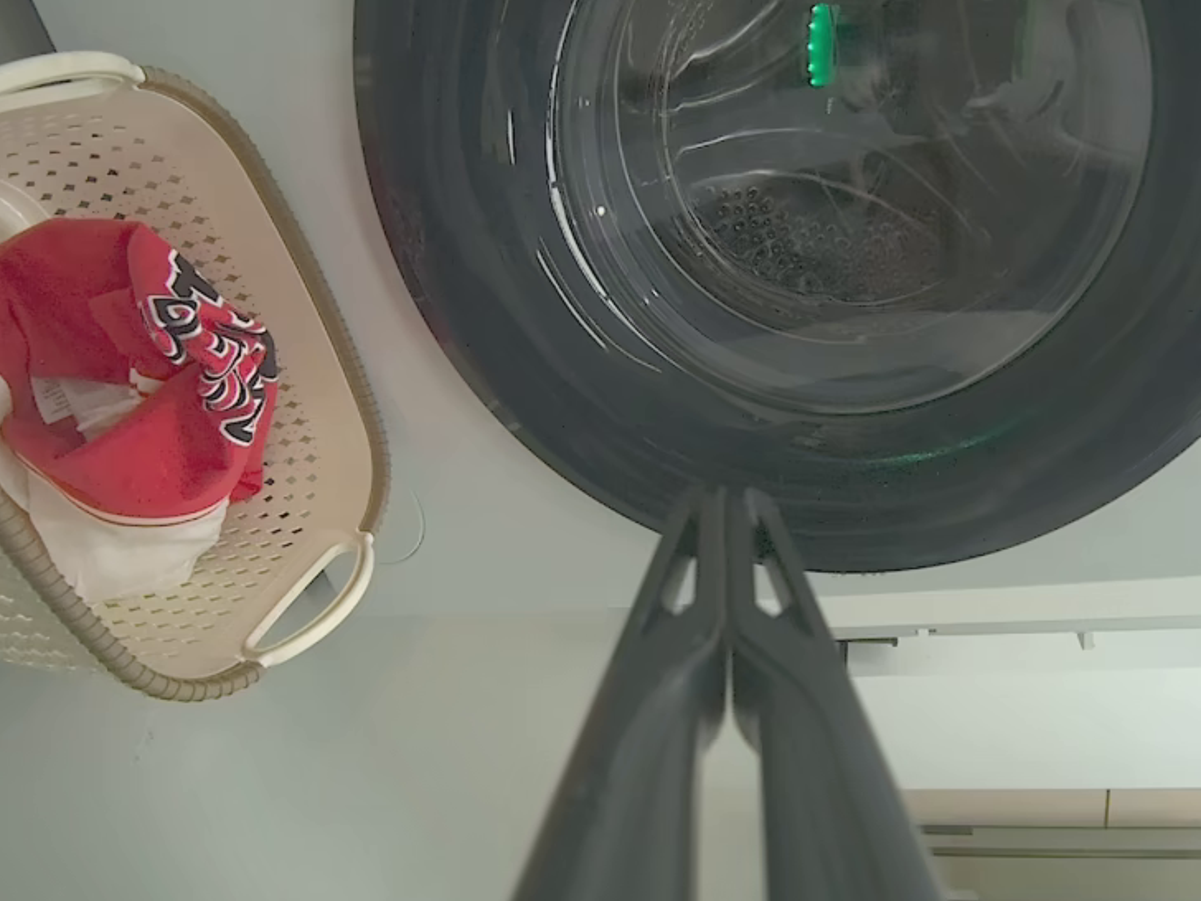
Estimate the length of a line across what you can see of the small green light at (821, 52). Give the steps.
True size ≈ 4.1 cm
Opposite edges: (821, 4), (821, 88)
Size in the image = 88 - 4 = 84 px
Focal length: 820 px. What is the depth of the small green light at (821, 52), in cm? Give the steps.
Distance from the camera = focal length × true size / size in the image = 820 × 4.1 / 84 = 40.0 cm
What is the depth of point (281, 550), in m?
0.46
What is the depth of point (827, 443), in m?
0.45
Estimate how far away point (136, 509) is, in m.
0.38
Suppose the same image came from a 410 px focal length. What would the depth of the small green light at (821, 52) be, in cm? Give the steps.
Distance from the camera = focal length × true size / size in the image = 410 × 4.1 / 84 = 20.0 cm
